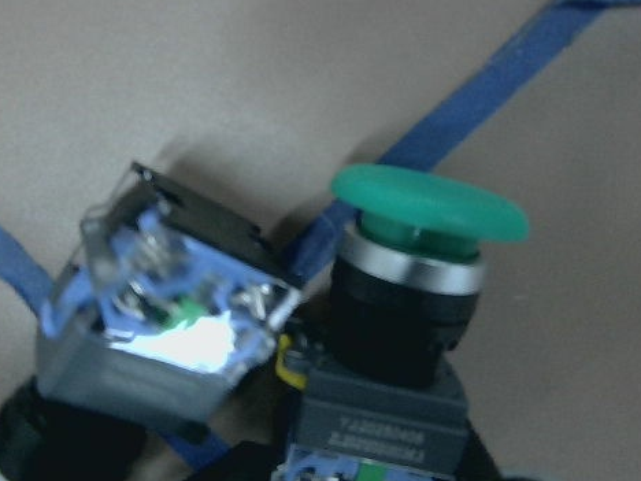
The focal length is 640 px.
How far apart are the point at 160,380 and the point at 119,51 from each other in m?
0.07

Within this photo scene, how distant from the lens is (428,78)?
14.0cm

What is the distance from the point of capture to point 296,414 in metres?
0.11

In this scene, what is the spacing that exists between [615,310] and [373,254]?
0.245 ft

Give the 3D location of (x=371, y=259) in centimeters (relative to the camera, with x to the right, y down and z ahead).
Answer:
(0.9, 0.3, 11.1)

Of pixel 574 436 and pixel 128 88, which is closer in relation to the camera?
pixel 128 88

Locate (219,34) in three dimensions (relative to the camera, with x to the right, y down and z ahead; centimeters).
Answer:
(-2.2, -4.5, 13.6)

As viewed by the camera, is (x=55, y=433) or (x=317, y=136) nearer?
(x=55, y=433)

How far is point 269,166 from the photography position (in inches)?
5.56

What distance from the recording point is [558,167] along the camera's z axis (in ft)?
0.48

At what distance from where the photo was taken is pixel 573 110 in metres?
0.14

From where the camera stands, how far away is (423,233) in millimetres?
112

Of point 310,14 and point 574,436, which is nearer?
point 310,14

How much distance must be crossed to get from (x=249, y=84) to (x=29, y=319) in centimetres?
7.4

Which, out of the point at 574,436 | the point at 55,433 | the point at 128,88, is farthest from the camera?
the point at 574,436

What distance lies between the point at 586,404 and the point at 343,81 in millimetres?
96

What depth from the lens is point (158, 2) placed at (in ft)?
0.44

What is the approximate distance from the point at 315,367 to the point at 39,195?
7.5cm

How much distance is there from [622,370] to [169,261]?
0.368 feet

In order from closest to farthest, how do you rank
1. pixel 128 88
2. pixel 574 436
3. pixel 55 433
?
pixel 55 433, pixel 128 88, pixel 574 436

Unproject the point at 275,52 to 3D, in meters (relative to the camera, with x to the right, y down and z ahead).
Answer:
(-0.010, -0.041, 0.137)

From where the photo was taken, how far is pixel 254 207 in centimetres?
14.3

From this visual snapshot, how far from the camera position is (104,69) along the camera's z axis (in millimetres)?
135
